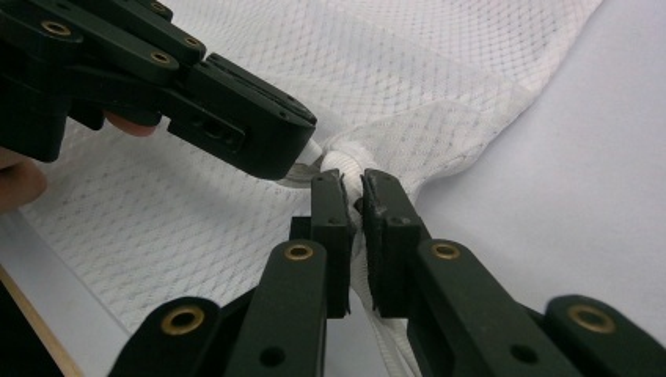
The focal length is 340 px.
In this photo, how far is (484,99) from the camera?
0.177m

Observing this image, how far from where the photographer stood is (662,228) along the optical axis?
0.136 meters

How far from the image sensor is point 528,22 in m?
0.209

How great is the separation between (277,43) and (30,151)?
152 millimetres

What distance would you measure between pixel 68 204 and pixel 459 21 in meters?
0.251

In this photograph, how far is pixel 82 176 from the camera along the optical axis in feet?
0.569

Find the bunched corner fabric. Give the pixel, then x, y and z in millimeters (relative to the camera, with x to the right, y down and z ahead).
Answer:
(346, 162), at (5, -9, 115)

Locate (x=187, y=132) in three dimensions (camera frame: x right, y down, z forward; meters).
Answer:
(-0.042, -0.017, 0.099)

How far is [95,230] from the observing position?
0.532 feet

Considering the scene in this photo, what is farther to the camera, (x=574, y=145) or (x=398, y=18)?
(x=398, y=18)

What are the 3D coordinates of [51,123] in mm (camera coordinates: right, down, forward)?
(-77, -18, 93)

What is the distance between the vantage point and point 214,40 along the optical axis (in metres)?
0.234

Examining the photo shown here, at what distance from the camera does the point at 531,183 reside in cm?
15.3

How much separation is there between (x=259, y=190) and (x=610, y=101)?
7.31 inches

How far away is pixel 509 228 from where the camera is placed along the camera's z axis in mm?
142

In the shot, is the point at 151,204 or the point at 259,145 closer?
the point at 259,145

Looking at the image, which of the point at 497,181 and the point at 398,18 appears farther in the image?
the point at 398,18

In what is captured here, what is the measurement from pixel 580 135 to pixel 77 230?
0.248m
